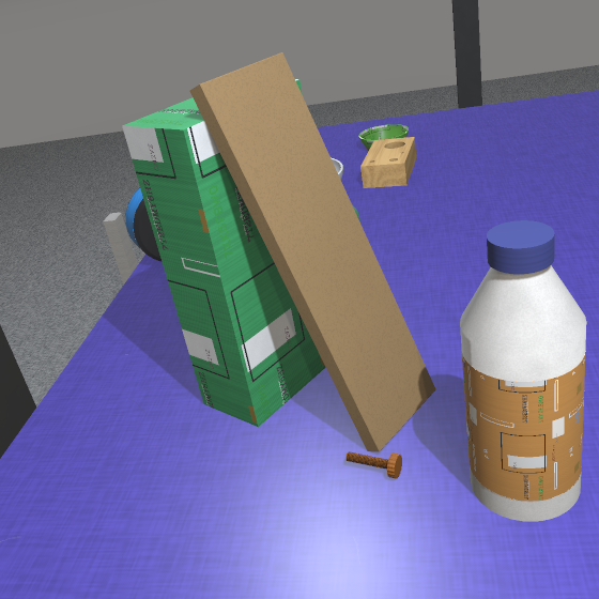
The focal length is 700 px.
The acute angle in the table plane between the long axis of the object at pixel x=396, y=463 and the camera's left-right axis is 26°.
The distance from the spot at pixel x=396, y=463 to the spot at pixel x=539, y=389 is 112 mm.
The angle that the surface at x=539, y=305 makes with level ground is 61°.
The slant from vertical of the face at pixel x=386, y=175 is 0°.
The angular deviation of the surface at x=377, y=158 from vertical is 90°.
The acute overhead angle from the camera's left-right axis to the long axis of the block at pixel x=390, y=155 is 75°.
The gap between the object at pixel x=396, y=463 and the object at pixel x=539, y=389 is 40 mm.
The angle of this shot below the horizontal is 29°.
